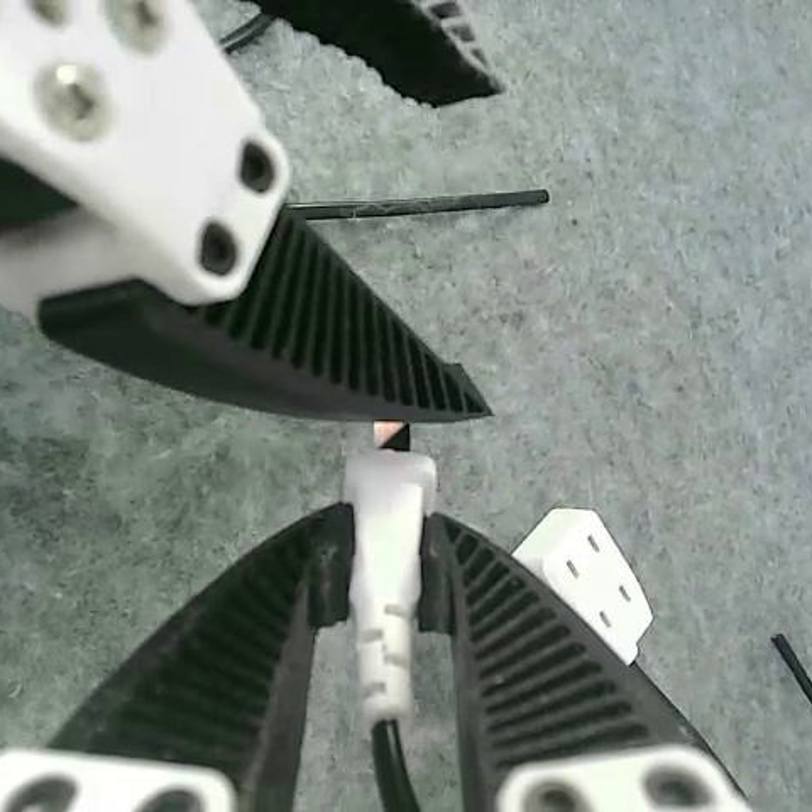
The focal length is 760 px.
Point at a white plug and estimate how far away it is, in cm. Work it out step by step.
Pixel: (569, 550)
Endpoints: (542, 522), (648, 624)
Span in pixels = √((648 − 542)² + (624 − 522)²) = 147 px
True span ≈ 5.0 cm
Depth = focal length × true span / span in pixels = 760 × 5.0 / 147 = 25.9 cm
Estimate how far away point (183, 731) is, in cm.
7.9
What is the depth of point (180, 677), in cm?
8.8
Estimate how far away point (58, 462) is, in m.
0.202
